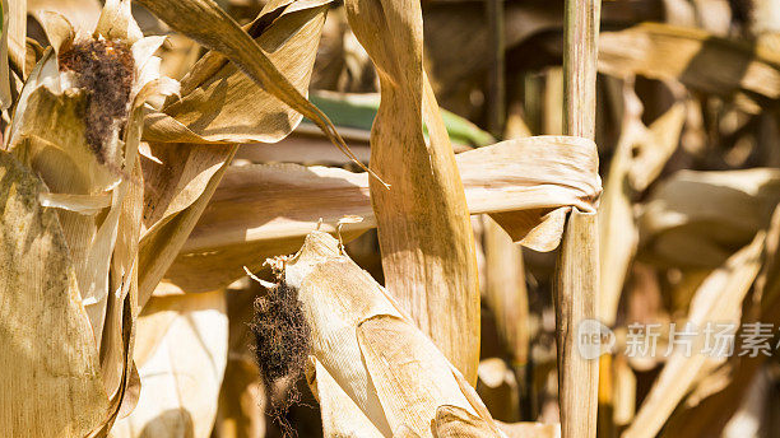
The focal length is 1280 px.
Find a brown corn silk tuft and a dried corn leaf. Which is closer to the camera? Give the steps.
Brown corn silk tuft: at (281, 343), depth: about 57.0 cm
Dried corn leaf: at (338, 194), depth: about 62.8 cm
Depths: 57.0 < 62.8
Closer to the camera: brown corn silk tuft
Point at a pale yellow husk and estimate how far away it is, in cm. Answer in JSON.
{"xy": [171, 400], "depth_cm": 66.7}
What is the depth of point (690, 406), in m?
0.784
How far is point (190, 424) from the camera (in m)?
0.672
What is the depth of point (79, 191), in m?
0.517
